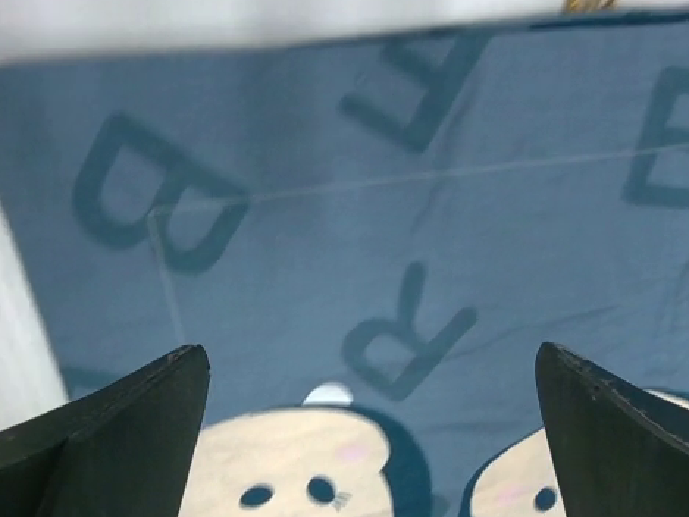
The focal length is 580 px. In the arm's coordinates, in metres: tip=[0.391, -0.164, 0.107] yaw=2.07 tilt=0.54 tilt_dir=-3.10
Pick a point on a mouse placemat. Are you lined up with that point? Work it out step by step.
Mouse placemat: pixel (369, 218)
Spot straight below the gripper: (315, 252)
Gap right in the image ≈ 0.021 m
Gap up in the image ≈ 0.012 m
Image right, in the arm's axes = (cos(yaw), sin(yaw)) = (cos(2.07), sin(2.07)) = (-0.479, 0.878)
Image up, in the arm's axes = (-sin(yaw), cos(yaw)) = (-0.878, -0.479)
Move = gap right × image right + gap up × image up = 0.021 × (-0.479, 0.878) + 0.012 × (-0.878, -0.479) = (-0.021, 0.013) m
New position = tip + move = (0.391, -0.164) + (-0.021, 0.013) = (0.370, -0.151) m
Distance to move = √((-0.021)² + 0.013²) = 0.025 m
Lined up (within 0.02 m)? 0.025 ≥ 0.02, so no
